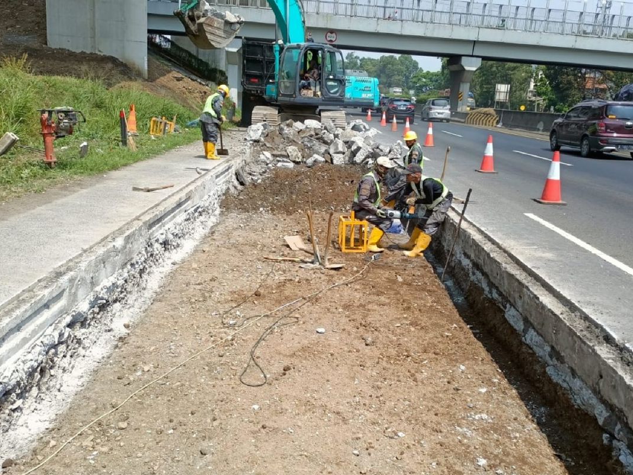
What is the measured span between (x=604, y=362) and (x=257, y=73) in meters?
17.7

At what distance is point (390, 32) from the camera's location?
36.4m

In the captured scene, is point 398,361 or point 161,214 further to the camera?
point 161,214

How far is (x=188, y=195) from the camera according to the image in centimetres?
778

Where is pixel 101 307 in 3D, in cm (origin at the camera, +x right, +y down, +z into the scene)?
(-171, 56, 481)

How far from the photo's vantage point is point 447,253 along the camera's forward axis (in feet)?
24.5

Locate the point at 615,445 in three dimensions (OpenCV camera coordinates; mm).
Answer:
(1659, 1154, 3303)

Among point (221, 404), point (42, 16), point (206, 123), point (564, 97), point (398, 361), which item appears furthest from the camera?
point (564, 97)

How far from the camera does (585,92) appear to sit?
51.5 m

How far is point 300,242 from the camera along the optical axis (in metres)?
7.71

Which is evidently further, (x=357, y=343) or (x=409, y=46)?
(x=409, y=46)

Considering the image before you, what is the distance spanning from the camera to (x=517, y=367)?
4697 mm

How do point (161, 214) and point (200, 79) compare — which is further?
point (200, 79)

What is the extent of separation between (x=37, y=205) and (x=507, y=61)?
39.1m

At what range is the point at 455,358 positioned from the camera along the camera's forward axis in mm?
4822

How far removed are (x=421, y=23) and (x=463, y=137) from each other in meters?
15.4

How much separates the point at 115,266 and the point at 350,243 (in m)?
3.19

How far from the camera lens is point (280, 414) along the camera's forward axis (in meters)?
3.85

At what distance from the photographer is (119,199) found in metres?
7.24

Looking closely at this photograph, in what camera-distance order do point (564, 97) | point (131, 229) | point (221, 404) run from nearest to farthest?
point (221, 404), point (131, 229), point (564, 97)

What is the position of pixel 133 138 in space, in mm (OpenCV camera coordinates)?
(-4022, -2176, 13287)

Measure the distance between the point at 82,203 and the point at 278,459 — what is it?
459 centimetres

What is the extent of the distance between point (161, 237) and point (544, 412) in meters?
4.29
